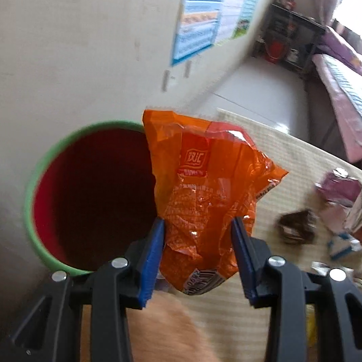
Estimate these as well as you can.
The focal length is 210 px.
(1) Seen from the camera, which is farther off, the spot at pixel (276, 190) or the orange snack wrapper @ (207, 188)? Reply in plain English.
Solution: I think the spot at pixel (276, 190).
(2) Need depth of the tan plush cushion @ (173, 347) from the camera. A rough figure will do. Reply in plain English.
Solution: Looks like 13 centimetres.
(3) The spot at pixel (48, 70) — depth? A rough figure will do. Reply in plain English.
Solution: The camera is 26 centimetres from the spot at pixel (48, 70).
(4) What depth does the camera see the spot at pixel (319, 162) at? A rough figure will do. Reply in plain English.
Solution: Approximately 39 centimetres.
